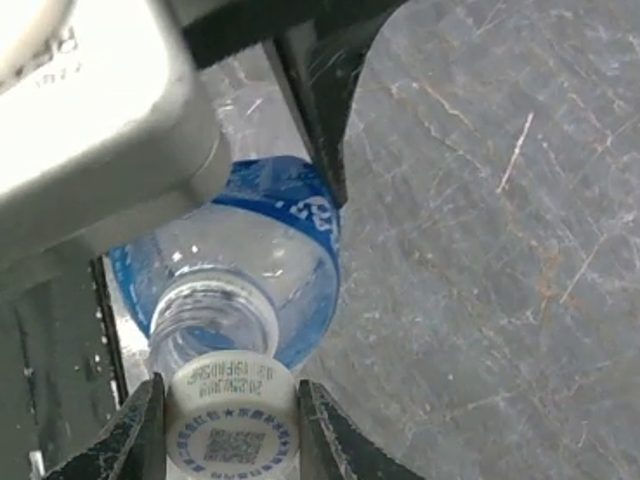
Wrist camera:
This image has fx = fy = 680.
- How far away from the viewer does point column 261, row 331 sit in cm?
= 15.9
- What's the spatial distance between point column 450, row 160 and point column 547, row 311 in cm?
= 12.8
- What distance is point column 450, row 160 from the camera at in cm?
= 51.4
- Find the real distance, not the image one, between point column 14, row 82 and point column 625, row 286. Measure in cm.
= 48.7
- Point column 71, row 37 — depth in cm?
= 6.5
